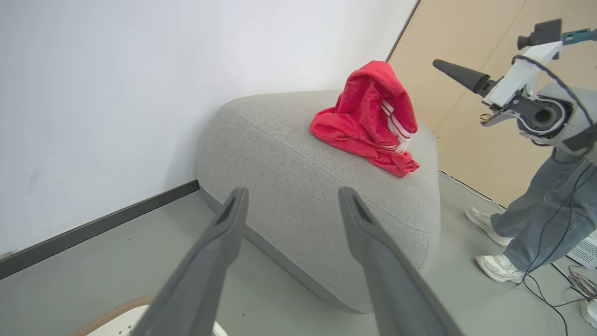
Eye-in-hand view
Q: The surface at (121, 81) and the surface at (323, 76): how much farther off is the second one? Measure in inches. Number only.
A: 21.6
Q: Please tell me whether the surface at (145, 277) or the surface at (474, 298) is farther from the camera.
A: surface at (474, 298)
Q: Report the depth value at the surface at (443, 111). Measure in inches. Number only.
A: 56.9
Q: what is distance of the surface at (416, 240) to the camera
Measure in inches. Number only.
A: 14.7
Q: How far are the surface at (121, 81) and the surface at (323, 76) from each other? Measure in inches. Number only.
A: 27.5
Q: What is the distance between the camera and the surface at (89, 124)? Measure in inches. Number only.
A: 13.5
